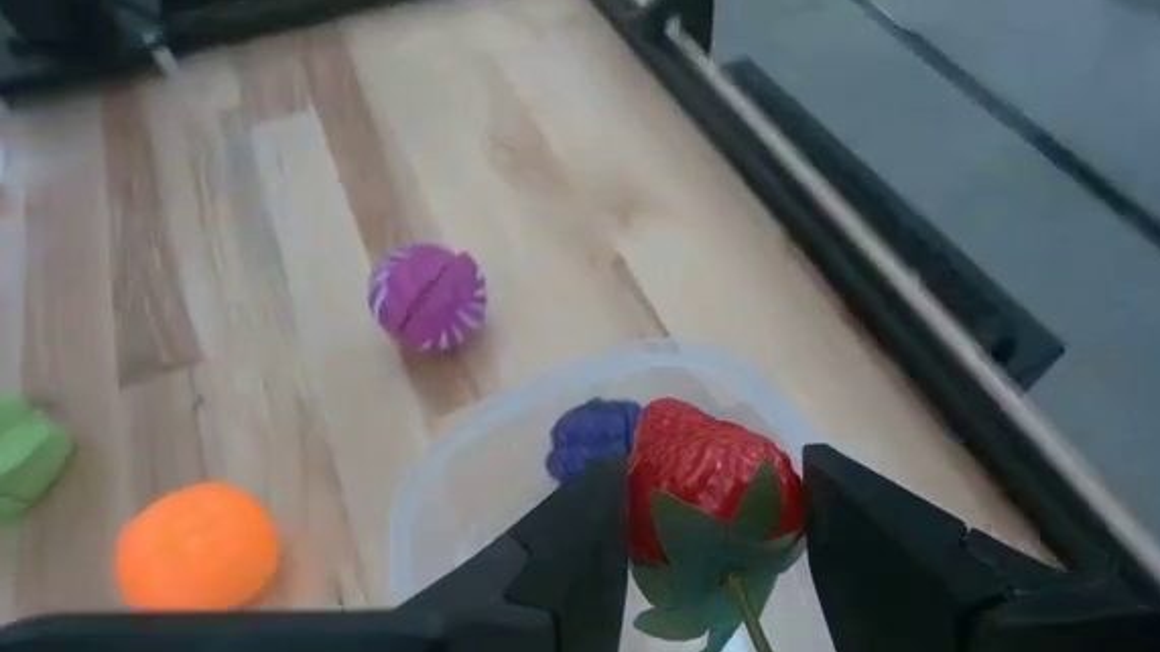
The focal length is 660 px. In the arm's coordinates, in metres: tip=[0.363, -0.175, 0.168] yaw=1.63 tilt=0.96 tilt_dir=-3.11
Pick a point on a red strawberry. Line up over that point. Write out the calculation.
Red strawberry: pixel (703, 482)
Going straight down, the gripper lands at: (716, 470)
Offset right in the picture ≈ -0.003 m
Offset up in the picture ≈ -0.006 m
Picture right, in the arm's axes = (cos(yaw), sin(yaw)) = (cos(1.63), sin(1.63)) = (-0.059, 0.998)
Picture up, in the arm's axes = (-sin(yaw), cos(yaw)) = (-0.998, -0.059)
Move = offset right * picture right + offset up * picture up = -0.003 * (-0.059, 0.998) + (-0.006) * (-0.998, -0.059) = (0.006, -0.003) m
New position = tip + move = (0.363, -0.175) + (0.006, -0.003) = (0.369, -0.178) m
Distance to move = sqrt(0.006^2 + (-0.003)^2) = 0.007 m
Lined up to begin with (within 0.02 m)? 0.007 < 0.02, so yes
